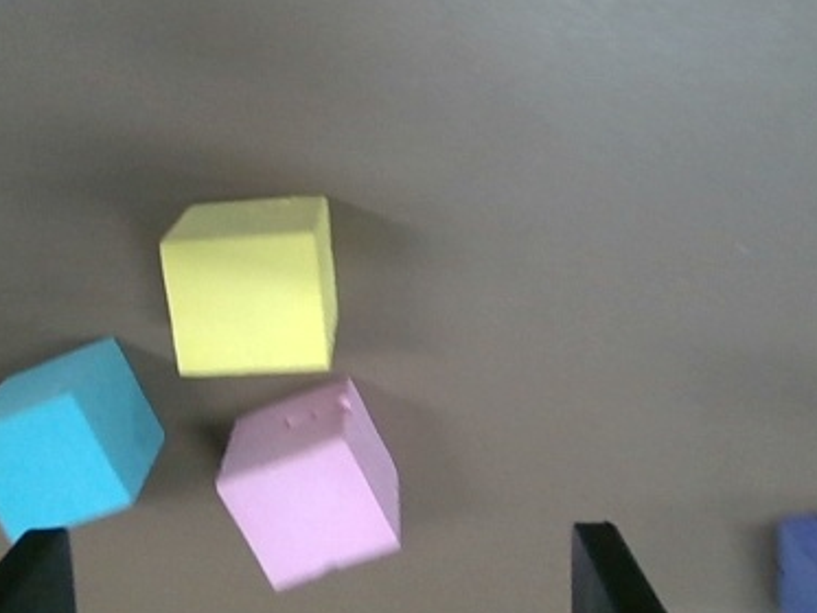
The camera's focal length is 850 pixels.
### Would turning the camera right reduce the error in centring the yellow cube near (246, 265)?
no

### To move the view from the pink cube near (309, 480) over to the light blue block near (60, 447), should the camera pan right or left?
left

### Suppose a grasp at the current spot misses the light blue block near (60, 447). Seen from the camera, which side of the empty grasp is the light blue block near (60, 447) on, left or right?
left

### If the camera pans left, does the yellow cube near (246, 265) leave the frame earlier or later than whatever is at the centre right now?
later

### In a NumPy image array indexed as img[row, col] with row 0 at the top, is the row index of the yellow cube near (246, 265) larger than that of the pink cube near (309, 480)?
no

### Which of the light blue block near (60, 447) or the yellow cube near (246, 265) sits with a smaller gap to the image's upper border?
the yellow cube

